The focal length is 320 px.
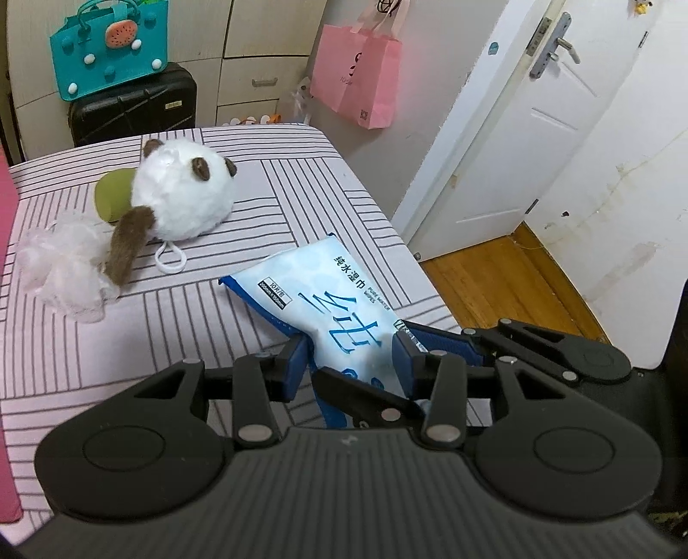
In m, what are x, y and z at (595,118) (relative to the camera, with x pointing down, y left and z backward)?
(-0.639, -1.082, -0.967)

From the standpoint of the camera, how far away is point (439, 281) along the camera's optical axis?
1.20 m

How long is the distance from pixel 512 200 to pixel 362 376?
4.235ft

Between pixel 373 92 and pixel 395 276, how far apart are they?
2.119ft

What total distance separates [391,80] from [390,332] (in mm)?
755

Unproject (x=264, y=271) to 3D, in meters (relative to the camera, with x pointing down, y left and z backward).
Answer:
(0.003, 0.044, -0.168)

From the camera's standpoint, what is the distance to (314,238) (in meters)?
0.26

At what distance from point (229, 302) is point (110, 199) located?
122mm

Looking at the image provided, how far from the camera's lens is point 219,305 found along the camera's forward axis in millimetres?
200

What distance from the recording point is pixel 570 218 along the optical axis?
1.28 m

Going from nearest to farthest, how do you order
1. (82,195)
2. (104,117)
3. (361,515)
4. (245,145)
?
(361,515)
(82,195)
(245,145)
(104,117)

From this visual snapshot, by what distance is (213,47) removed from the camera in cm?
75.2

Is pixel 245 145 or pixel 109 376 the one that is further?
pixel 245 145

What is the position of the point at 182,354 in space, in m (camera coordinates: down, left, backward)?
(0.054, 0.100, -0.172)

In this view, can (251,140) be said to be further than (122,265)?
Yes

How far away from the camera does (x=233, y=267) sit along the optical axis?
22.2 cm

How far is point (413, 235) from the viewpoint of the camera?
105.8 cm

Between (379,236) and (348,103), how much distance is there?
2.230 feet

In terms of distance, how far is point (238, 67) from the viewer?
0.87 metres

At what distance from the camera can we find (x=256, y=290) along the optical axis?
0.16m

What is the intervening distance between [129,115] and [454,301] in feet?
3.94

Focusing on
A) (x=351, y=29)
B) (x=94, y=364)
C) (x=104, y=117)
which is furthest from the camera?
(x=351, y=29)

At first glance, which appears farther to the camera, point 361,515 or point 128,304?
point 128,304
